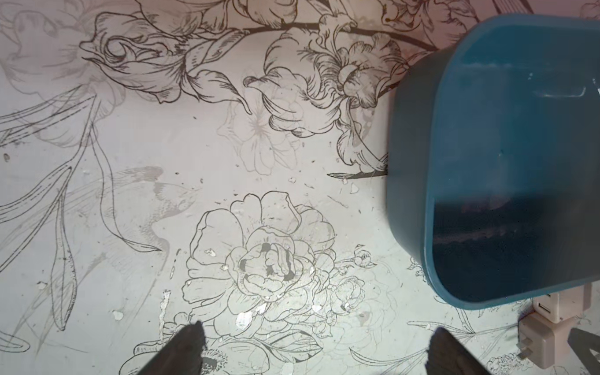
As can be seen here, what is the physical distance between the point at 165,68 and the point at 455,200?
0.231 meters

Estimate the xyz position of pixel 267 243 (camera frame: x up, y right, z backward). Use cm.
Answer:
(-3.7, -2.3, -21.3)

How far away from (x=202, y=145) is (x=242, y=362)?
0.500 ft

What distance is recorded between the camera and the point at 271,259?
0.709 ft

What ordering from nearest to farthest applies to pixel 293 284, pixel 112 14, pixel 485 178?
pixel 112 14
pixel 293 284
pixel 485 178

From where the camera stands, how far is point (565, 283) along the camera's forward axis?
20.7 cm

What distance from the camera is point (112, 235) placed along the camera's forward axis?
188mm

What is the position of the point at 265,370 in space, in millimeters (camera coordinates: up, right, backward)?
(-131, -26, -235)

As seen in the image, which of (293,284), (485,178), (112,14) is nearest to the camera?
(112,14)

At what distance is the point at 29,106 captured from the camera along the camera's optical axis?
0.164 m

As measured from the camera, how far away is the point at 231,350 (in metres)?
0.224

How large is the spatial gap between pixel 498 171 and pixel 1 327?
36.0cm

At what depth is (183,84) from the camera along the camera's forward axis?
17.9 cm

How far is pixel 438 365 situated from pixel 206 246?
156 mm

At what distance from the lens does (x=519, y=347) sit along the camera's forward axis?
11.98 inches

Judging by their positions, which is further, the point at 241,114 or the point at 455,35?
the point at 455,35

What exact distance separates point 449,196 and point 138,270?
23.3cm

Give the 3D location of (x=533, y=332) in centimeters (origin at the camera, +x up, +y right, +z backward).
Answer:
(-13.4, 23.2, -28.4)

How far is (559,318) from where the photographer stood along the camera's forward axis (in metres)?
0.273

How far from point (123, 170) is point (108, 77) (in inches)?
1.92

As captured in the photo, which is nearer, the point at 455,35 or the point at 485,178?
the point at 455,35

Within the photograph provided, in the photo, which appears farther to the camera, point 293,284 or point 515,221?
point 515,221

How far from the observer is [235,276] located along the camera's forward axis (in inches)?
8.37
